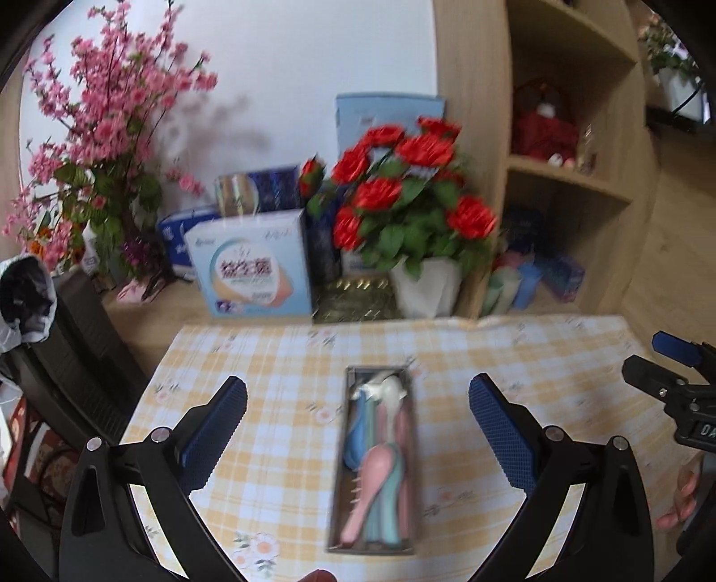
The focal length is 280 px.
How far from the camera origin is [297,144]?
682 millimetres

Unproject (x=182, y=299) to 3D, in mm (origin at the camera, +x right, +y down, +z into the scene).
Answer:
(-536, 5, 729)

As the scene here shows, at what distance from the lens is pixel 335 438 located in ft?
1.185

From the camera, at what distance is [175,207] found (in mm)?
761

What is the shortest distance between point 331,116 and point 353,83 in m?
0.116

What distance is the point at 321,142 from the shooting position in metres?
0.683

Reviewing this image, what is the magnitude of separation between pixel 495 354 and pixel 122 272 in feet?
3.599

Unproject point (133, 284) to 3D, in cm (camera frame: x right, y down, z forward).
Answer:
(-81.3, -4.7, 76.1)

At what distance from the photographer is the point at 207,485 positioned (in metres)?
0.279

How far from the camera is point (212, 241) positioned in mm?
533

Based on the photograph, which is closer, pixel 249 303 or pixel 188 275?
pixel 249 303

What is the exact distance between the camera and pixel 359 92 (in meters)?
0.600

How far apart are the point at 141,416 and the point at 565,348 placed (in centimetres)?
87.4

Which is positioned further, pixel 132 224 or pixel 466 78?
pixel 132 224

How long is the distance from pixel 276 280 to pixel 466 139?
0.516m

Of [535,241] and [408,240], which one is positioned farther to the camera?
[535,241]

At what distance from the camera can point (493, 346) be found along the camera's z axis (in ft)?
1.637

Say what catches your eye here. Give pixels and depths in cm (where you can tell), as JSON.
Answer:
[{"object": "light blue box", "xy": [252, 266], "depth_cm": 57.1}, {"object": "pink blossom plant", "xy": [103, 148]}, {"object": "dark chair", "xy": [67, 349]}, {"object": "yellow checked tablecloth", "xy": [278, 439], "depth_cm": 35.7}, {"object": "long metal tray", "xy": [336, 514], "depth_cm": 24.0}]
